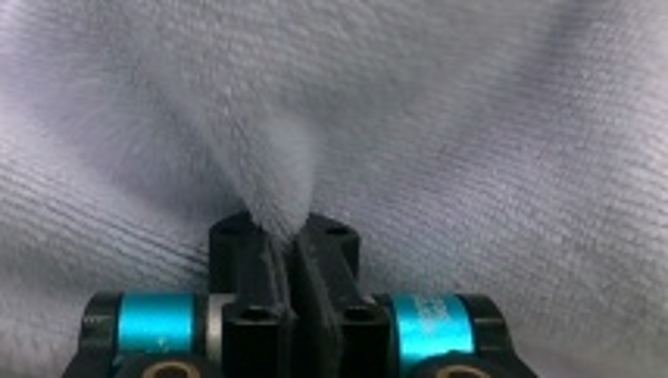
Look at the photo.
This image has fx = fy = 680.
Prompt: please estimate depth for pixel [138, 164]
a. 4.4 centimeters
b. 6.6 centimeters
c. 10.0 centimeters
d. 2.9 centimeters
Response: c

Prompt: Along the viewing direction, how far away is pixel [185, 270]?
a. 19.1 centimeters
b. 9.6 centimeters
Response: b

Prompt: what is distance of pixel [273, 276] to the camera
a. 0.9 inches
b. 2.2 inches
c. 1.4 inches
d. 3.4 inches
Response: d

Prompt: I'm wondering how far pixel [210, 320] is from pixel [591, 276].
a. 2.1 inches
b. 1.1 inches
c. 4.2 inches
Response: a

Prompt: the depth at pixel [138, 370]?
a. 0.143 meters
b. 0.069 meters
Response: b

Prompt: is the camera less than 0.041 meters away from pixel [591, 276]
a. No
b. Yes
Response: a

